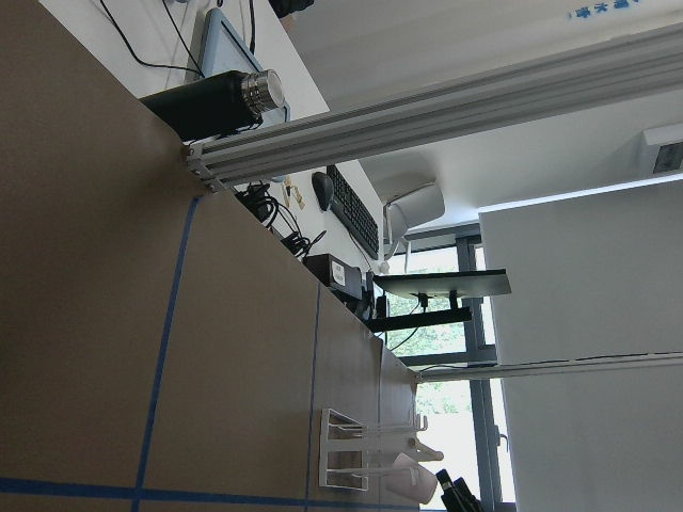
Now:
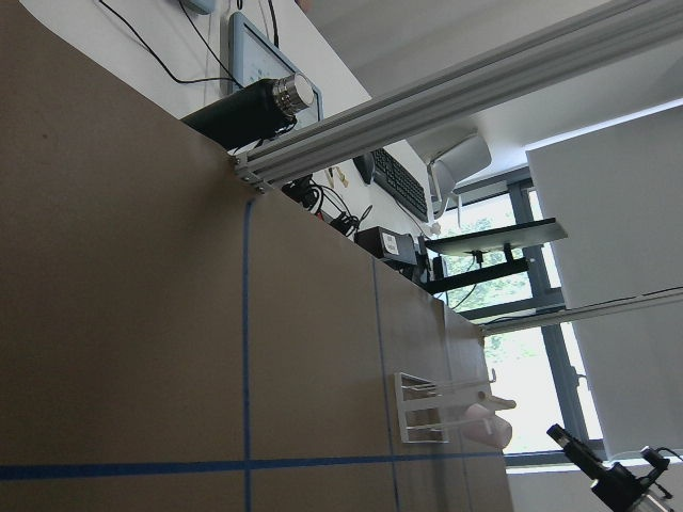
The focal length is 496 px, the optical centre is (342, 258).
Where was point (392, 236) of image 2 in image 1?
[341, 266]
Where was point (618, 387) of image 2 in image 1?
[537, 452]
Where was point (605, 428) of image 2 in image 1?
[519, 491]
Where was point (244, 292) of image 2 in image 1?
[173, 295]
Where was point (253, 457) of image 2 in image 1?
[146, 485]
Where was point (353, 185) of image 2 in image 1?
[309, 208]
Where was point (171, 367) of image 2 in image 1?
[68, 365]
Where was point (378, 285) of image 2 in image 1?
[319, 313]
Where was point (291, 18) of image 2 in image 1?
[270, 28]
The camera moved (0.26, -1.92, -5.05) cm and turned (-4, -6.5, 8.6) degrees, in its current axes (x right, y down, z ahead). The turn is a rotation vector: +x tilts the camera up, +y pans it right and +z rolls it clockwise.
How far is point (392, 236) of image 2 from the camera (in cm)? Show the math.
Same point in image 1: (341, 266)
Lens distortion: small
With the camera's turn undone = (341, 266) rotated by (4, 6.5, -8.6) degrees = (396, 227)
Parallax in y = 227 - 236 = -9 px, too small to triangulate
Depth by eye ~ 127.0 cm
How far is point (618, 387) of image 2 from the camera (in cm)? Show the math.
Same point in image 1: (537, 452)
Lens distortion: small
With the camera's turn undone = (537, 452) rotated by (4, 6.5, -8.6) degrees = (625, 386)
Parallax in x = 625 - 618 = 7 px, too small to triangulate
Depth by eye ~ 242.4 cm
